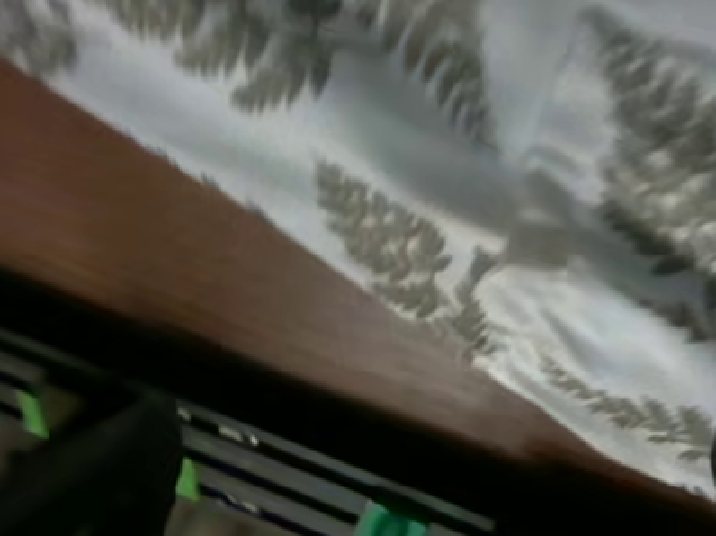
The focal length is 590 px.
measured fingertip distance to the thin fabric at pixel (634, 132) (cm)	8
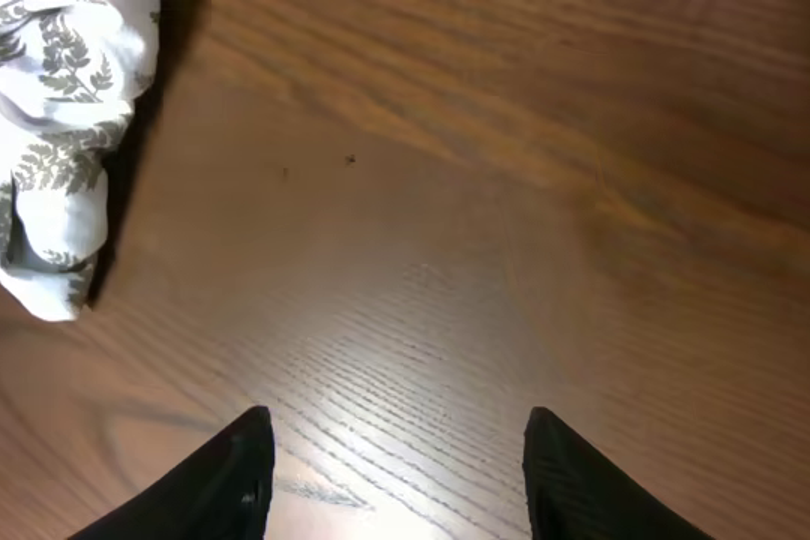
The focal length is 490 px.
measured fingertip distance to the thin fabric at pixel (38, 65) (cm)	30
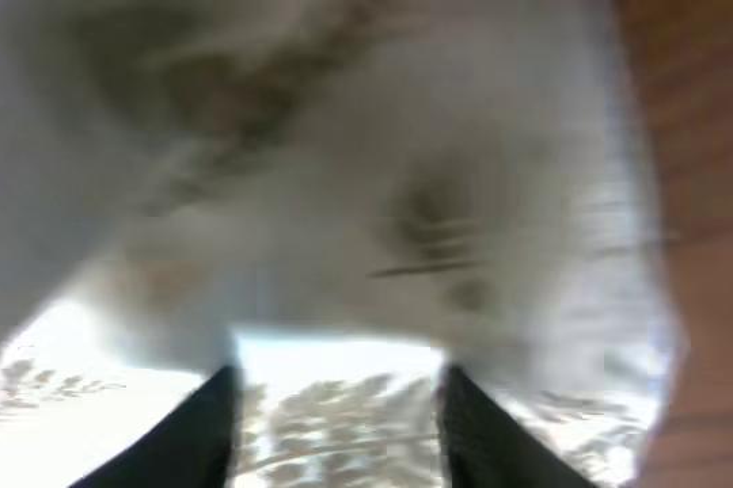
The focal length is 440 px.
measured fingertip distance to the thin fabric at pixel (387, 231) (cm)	4
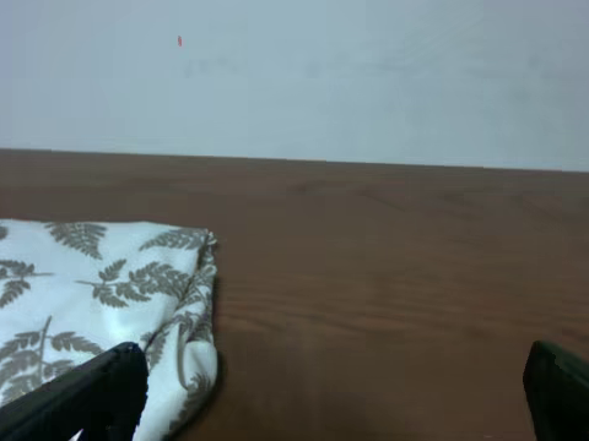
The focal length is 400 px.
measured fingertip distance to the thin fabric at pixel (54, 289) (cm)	25
